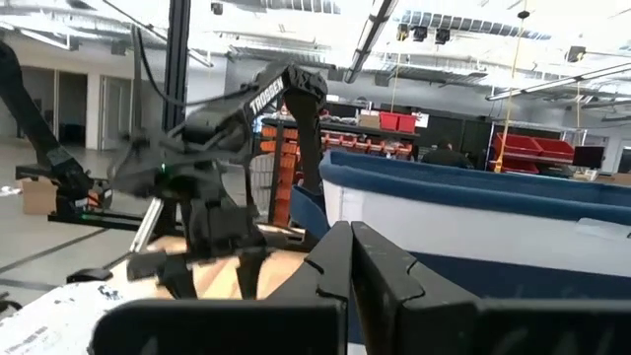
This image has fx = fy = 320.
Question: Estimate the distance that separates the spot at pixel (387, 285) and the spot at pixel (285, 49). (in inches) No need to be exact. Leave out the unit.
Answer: 170

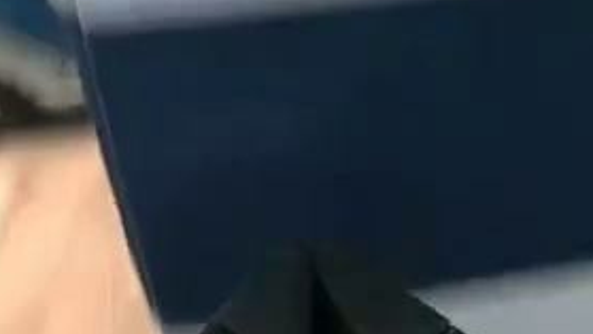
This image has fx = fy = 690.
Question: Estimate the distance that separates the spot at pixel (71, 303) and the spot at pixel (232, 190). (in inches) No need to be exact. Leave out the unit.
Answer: 14

